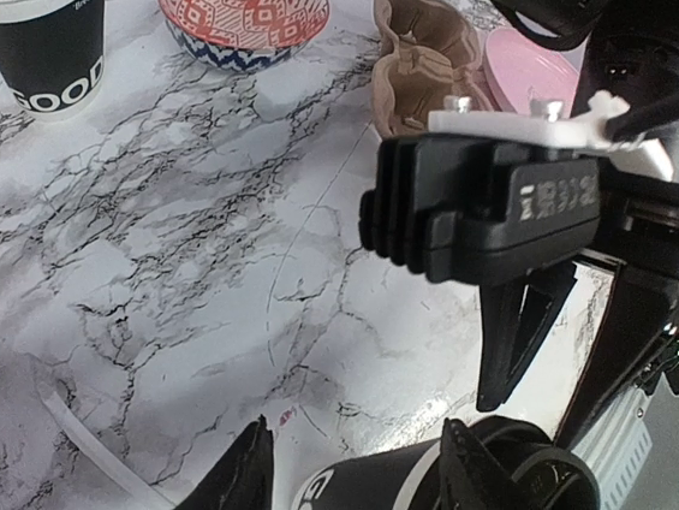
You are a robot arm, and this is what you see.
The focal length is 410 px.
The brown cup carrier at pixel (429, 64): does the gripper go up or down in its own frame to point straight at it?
up
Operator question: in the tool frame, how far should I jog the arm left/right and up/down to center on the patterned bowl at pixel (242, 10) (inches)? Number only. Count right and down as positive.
(-3.5, -5.0)
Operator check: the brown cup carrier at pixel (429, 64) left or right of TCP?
right
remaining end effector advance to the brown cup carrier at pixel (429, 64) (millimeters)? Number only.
253
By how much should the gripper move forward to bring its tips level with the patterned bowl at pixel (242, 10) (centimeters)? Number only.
26.3
